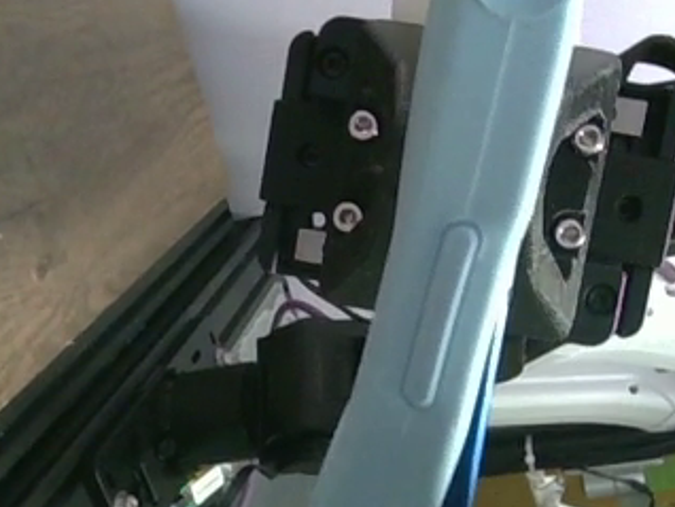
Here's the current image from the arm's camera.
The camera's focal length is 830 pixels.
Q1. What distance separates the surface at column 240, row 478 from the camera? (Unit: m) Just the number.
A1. 0.611

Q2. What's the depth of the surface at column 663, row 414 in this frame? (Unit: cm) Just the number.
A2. 48.5

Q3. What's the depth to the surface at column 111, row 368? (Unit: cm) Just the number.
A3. 50.4

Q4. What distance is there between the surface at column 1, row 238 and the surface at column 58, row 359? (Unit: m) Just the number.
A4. 0.073

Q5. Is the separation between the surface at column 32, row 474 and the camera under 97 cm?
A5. Yes.

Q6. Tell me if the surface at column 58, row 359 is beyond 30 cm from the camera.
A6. Yes.

